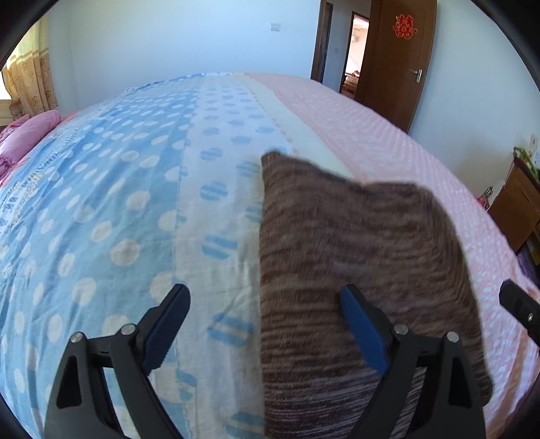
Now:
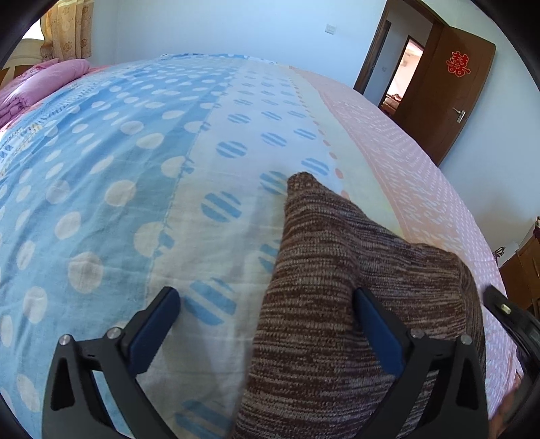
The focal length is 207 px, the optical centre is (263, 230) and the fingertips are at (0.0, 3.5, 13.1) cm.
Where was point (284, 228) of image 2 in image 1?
[264, 187]
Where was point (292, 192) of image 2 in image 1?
[266, 164]
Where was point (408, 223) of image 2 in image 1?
[362, 173]
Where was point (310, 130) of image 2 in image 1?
[269, 125]
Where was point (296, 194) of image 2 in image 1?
[269, 163]
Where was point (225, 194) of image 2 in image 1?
[214, 183]
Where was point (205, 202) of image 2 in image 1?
[201, 191]
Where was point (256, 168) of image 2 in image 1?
[232, 162]
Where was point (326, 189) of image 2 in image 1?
[290, 157]
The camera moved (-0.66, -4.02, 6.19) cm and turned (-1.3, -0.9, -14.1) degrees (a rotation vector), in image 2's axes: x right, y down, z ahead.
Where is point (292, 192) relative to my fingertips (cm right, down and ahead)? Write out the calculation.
Same point in image 1: (266, 164)
Lens distortion: too large to triangulate
Estimated depth ≈ 14.7 cm
Right of the camera = (x - centre x) × depth / focal length = (292 - 263) × 14.7 / 207 = 2.1 cm
Down from the camera = (y - centre y) × depth / focal length = (192 - 230) × 14.7 / 207 = -2.7 cm
From the fingertips = (right, down, depth) - fingertips = (2.1, -2.7, 14.7) - (0.0, 3.5, 13.1) = (2.1, -6.2, 1.6) cm
If I closed now, would that point be between the fingertips? no
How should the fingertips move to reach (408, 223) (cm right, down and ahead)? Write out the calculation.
Same point in image 1: (362, 173)
Lens distortion: too large to triangulate
Estimated depth ≈ 19.2 cm
Right of the camera ≈ 16.4 cm
Down from the camera ≈ -0.8 cm
From the fingertips = (right, down, depth) - fingertips = (16.4, -0.8, 19.2) - (0.0, 3.5, 13.1) = (16.4, -4.3, 6.1) cm
If I closed now, would that point be between the fingertips? no
